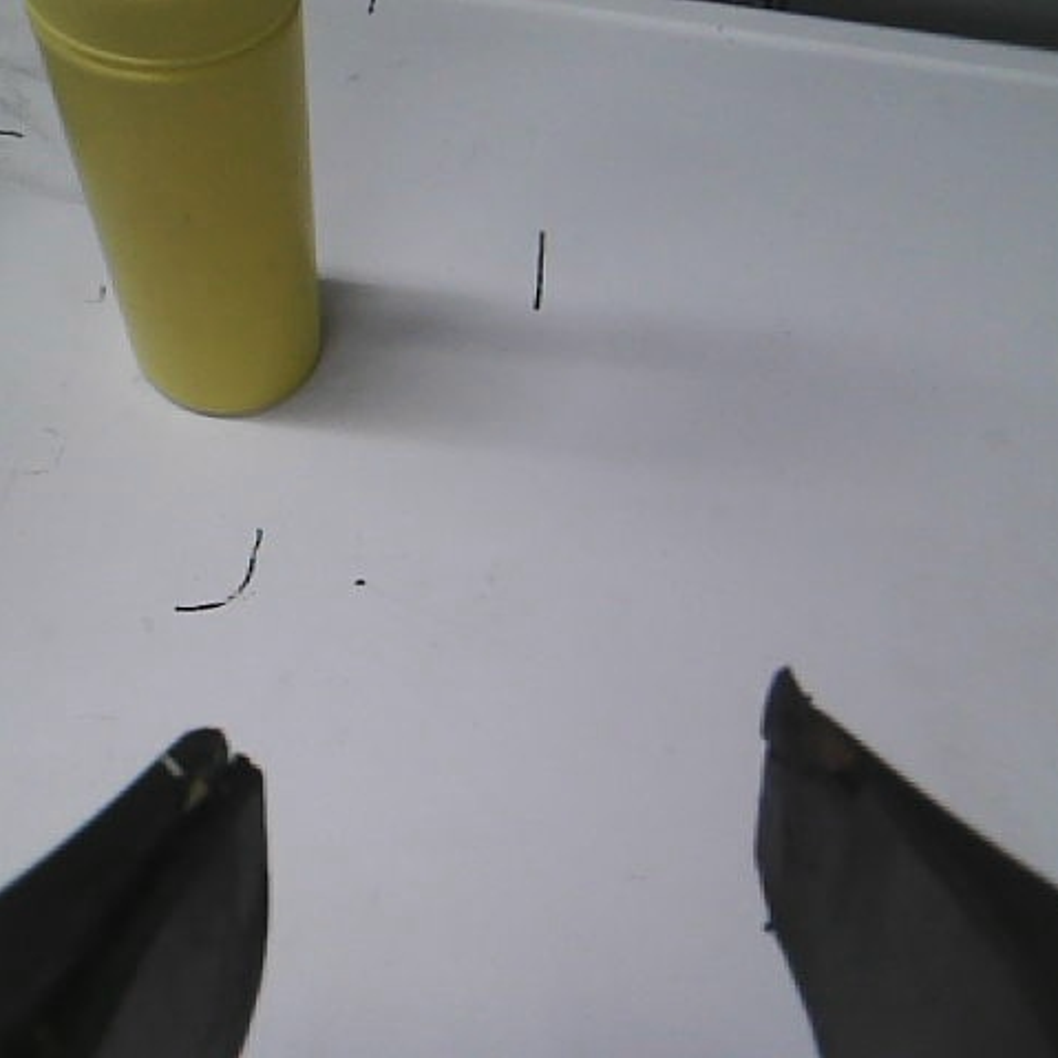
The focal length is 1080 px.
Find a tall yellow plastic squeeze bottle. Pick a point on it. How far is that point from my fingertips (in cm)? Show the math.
Where the fingertips would meet: pixel (511, 800), depth ~ 11.7 cm
Tall yellow plastic squeeze bottle: pixel (177, 91), depth ~ 24.9 cm
Ahead = object depth - fingertip depth = 24.9 - 11.7 = 13.2 cm
Right of the fingertips ~ -7.3 cm
Down from the fingertips ~ -12.5 cm
Distance = sqrt(ahead**2 + right**2 + down**2) = sqrt(13.2**2 + (-7.3)**2 + (-12.5)**2) = 19.6 cm
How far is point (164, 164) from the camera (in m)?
0.266
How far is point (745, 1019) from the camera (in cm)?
29.2
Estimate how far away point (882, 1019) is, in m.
0.085
